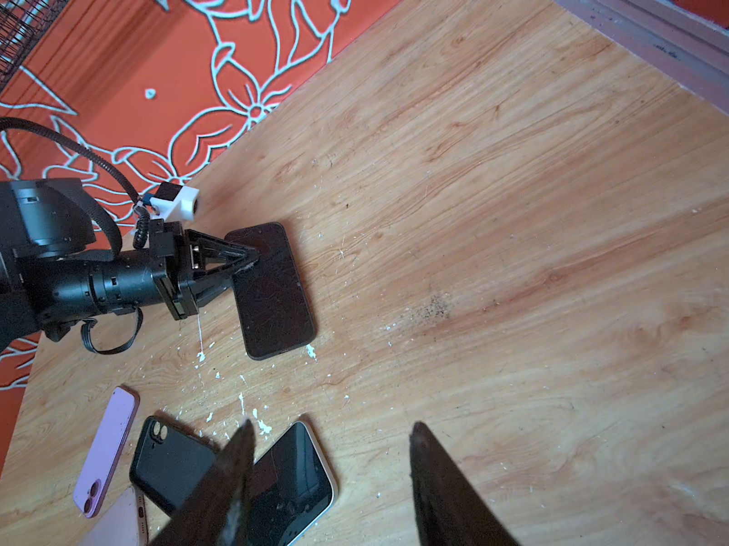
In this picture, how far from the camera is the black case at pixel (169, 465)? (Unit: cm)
34.9 centimeters
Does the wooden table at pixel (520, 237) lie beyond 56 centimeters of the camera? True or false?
False
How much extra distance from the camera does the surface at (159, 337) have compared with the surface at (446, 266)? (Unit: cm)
15.7 centimeters
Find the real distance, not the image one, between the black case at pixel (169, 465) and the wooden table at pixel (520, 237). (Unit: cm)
44.4 centimeters
